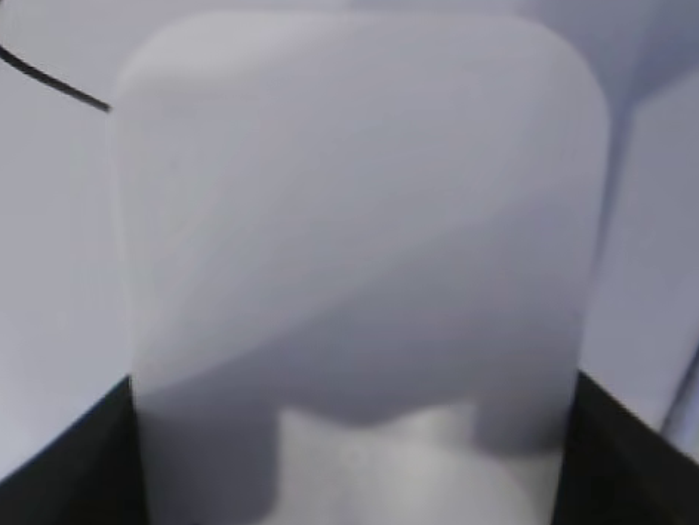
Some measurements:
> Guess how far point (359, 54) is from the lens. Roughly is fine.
0.09 m.
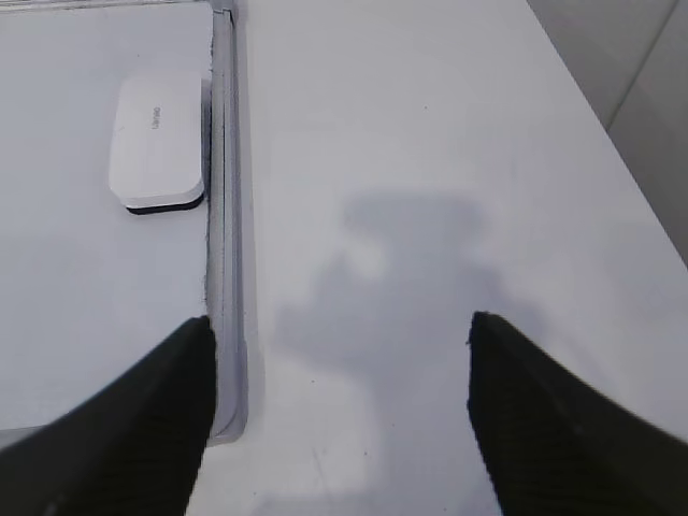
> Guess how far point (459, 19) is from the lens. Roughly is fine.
0.54 m.
